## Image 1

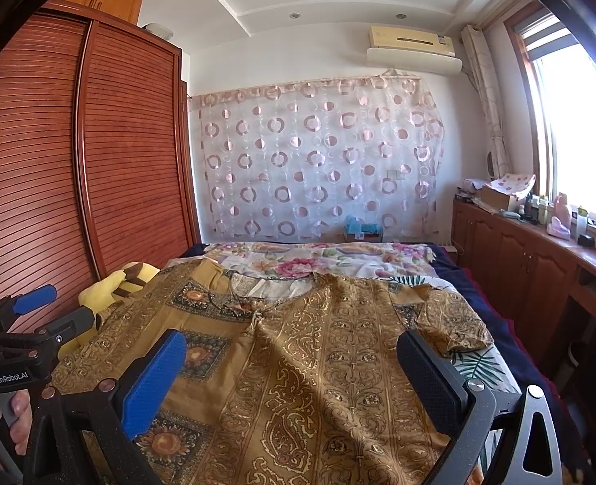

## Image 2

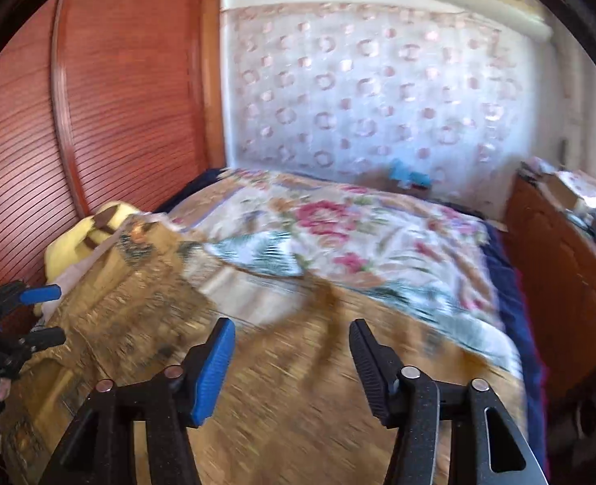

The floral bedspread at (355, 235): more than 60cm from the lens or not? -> yes
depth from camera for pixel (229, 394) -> 20.8cm
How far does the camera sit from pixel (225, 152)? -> 210.5cm
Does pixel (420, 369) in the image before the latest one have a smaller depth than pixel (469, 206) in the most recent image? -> yes
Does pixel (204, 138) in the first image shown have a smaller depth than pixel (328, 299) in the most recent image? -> no
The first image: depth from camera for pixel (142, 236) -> 103.6cm
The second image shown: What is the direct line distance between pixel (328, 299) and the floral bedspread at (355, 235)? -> 63.6cm
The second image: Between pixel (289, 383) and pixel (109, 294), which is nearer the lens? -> pixel (289, 383)
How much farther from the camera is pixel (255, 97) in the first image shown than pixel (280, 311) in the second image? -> 169.2cm
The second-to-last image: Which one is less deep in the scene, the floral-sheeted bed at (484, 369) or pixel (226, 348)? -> the floral-sheeted bed at (484, 369)
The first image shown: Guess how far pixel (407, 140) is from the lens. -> 187.3cm
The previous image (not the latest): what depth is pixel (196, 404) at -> 24.1cm
